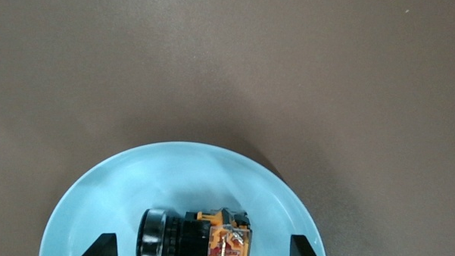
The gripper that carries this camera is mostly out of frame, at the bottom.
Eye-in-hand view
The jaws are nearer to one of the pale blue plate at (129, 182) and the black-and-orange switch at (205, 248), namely the black-and-orange switch.
